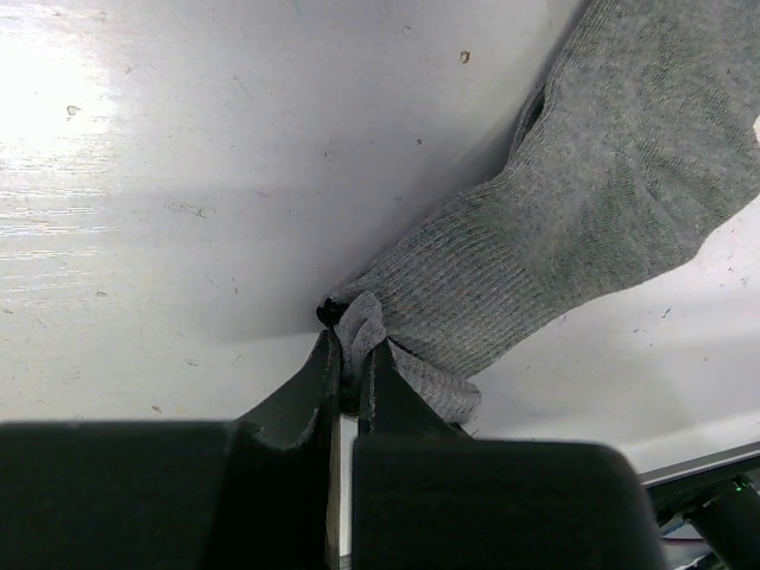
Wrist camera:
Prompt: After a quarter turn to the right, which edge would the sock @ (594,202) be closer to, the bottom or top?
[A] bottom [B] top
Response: A

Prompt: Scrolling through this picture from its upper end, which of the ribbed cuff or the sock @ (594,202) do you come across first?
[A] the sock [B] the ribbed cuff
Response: A

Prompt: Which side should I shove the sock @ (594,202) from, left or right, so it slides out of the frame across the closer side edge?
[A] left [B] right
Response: A

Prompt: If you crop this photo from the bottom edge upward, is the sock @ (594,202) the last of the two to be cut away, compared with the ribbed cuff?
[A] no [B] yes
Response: B

